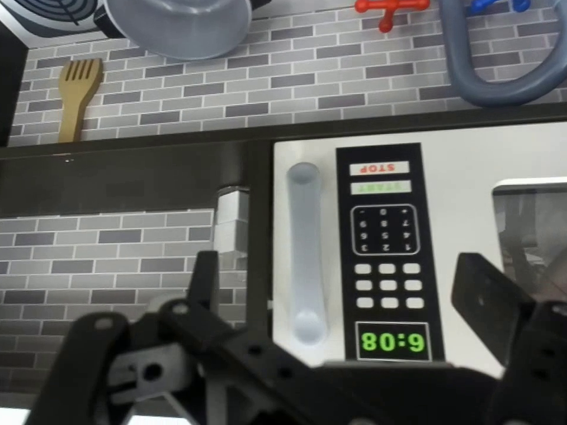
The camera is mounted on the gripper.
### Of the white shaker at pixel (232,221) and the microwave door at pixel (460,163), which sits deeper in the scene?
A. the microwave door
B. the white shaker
B

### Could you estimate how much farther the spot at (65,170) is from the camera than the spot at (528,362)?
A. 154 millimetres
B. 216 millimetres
B

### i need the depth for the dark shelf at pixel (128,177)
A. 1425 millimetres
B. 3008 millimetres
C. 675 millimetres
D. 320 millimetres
D

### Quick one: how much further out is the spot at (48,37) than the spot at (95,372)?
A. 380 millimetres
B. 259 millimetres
A

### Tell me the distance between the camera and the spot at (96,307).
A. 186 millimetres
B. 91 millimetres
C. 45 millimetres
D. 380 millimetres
D

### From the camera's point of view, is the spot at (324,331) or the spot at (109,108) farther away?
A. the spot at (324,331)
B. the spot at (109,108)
B

